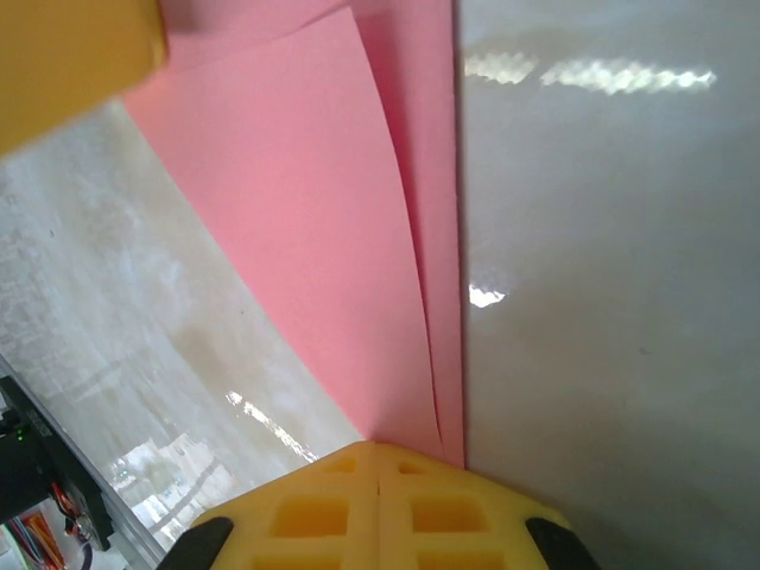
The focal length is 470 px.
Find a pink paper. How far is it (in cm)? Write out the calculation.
Location: (267, 133)
Edge pixels: (237, 52), (376, 438)
Size in pixels = √((376 − 237)² + (438 − 52)²) = 410 px
True size ≈ 7.2 cm
Distance = focal length × true size / size in pixels = 470 × 7.2 / 410 = 8.3 cm
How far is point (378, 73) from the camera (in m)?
0.061
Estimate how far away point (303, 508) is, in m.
0.071
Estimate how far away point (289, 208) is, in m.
0.081
